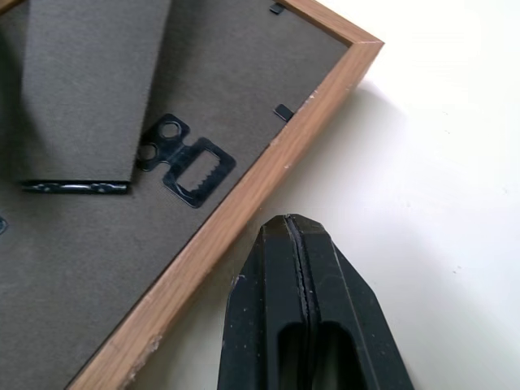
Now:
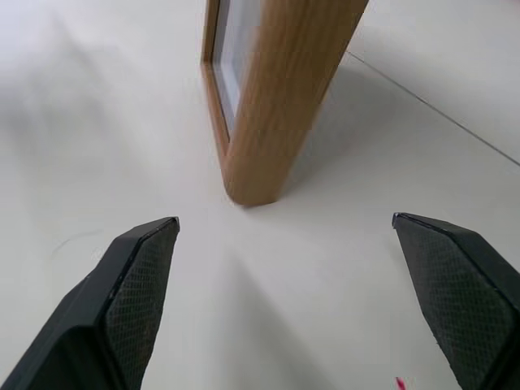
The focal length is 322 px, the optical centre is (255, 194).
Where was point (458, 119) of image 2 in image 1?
out of view
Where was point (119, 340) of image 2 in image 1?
on the gripper
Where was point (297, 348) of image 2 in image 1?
out of view
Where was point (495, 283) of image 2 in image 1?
on the gripper
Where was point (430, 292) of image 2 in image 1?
on the gripper
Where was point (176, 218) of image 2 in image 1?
on the gripper
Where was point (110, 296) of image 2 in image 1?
on the gripper
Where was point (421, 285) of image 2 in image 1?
on the gripper
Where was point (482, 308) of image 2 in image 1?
on the gripper
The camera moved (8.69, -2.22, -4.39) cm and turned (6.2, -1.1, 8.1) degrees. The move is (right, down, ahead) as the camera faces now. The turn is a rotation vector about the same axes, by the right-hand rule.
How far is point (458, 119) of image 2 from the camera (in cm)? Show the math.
Same point in image 1: out of view, so can't triangulate
Estimated depth: about 19.0 cm
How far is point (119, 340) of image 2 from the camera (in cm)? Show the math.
Same point in image 1: it moves with the camera, so can't triangulate
Estimated depth: about 6.1 cm
